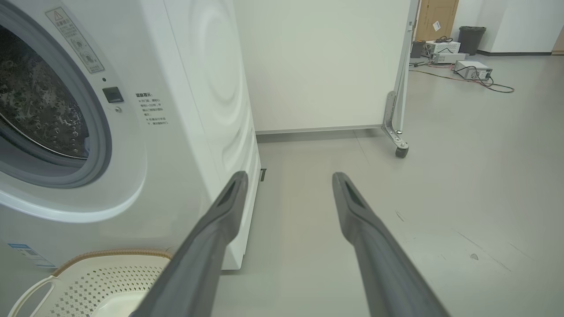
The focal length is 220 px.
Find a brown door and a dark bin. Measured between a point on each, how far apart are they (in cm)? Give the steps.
Brown door: at (436, 13), depth ≈ 234.6 cm
Dark bin: at (470, 34), depth ≈ 234.3 cm
Gap in the image plane ≈ 45.6 cm
Depth gap = 234.6 − 234.3 = 0.3 cm
Total distance = √(gap in the image plane² + depth gap²) = √(45.6² + 0.3²) = 45.6 cm
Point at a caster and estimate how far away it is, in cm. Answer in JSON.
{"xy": [399, 152], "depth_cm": 88.6}
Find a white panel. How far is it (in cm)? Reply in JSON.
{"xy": [325, 61], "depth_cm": 84.4}
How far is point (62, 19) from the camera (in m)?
0.24
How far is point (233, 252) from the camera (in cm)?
48.8
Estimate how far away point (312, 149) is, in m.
1.01
